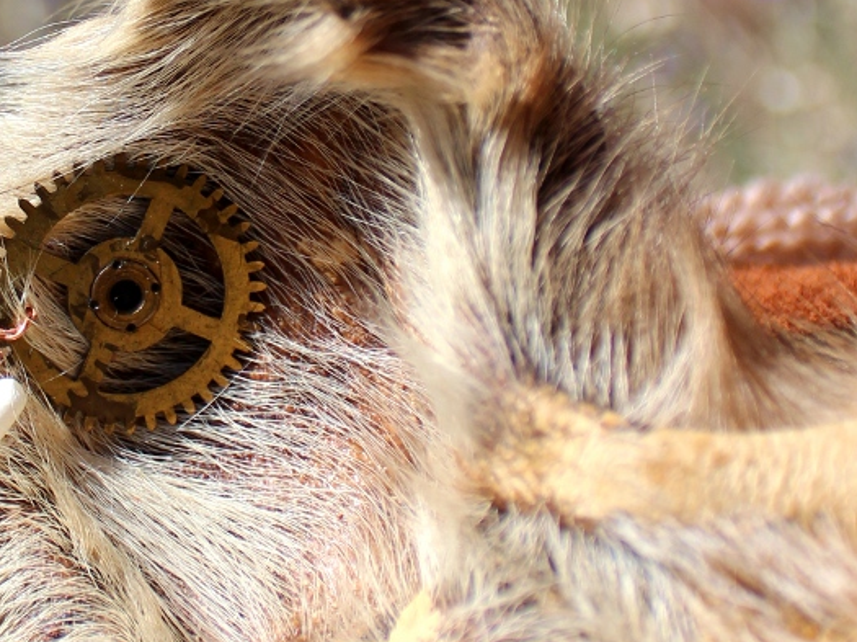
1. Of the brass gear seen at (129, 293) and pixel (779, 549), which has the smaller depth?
pixel (779, 549)
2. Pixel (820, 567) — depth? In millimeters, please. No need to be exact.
182
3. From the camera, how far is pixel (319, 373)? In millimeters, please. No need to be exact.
218
